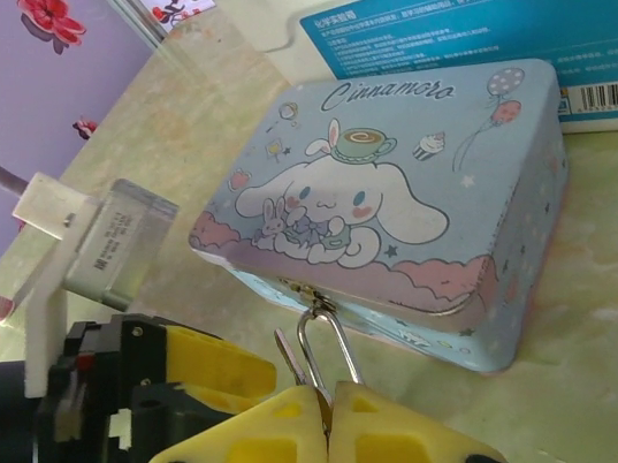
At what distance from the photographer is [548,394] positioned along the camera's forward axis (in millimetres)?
189

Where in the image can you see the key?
[325,399]

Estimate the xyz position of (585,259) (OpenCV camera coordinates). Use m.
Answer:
(0.133, 0.014, 0.212)

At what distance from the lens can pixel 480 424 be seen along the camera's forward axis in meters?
0.197

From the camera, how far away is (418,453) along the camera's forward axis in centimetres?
7.0

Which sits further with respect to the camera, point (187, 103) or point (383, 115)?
point (187, 103)

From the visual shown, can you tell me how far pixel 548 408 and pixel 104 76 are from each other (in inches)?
33.49

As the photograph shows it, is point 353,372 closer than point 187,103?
Yes

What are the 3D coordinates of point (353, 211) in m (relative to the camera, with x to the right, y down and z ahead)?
(0.021, -0.009, 0.205)

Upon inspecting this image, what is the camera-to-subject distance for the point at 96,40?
2.594 feet

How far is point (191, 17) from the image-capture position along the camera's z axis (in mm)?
786

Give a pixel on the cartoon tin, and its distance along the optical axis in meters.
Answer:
(406, 187), 0.196 meters

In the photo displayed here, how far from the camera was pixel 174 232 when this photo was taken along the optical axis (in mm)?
421

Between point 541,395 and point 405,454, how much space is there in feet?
0.492

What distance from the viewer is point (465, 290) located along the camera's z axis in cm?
15.5

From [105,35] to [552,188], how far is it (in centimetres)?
83.3

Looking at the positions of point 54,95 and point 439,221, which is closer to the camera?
point 439,221

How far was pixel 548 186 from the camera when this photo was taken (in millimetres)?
200

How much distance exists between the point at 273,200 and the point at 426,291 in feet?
0.353
